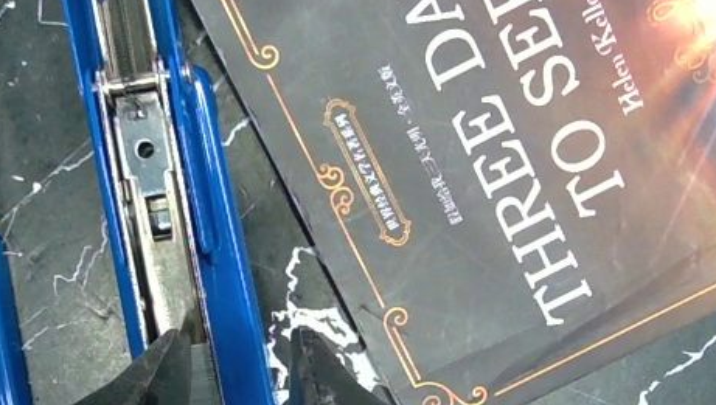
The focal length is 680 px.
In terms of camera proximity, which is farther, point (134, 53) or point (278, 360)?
point (278, 360)

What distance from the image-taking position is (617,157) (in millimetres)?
178

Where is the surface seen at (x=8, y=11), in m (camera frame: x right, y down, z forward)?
(-0.091, -0.050, 0.170)

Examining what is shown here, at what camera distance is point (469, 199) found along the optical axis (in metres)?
0.173

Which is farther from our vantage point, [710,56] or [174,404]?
[710,56]

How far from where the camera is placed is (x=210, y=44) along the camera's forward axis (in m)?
0.176

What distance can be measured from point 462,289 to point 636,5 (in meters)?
0.080

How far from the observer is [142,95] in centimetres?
15.0

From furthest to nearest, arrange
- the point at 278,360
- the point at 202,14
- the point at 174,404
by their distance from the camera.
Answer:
the point at 278,360
the point at 202,14
the point at 174,404

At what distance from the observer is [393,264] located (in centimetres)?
17.1

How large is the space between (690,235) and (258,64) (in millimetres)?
116

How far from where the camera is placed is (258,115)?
0.540 feet

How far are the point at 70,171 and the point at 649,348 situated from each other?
0.162 metres

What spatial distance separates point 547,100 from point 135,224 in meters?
0.104

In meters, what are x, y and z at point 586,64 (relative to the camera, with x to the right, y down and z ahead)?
(0.055, -0.033, 0.176)

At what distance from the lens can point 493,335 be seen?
0.175m

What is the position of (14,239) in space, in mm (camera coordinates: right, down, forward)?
(-92, 10, 169)

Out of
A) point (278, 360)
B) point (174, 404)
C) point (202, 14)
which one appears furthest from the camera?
point (278, 360)

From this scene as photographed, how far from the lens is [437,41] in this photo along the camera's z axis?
6.68 inches

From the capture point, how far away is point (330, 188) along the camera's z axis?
169 millimetres

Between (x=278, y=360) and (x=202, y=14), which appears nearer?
(x=202, y=14)

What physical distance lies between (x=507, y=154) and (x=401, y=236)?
3.3cm

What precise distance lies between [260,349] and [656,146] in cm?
11.1
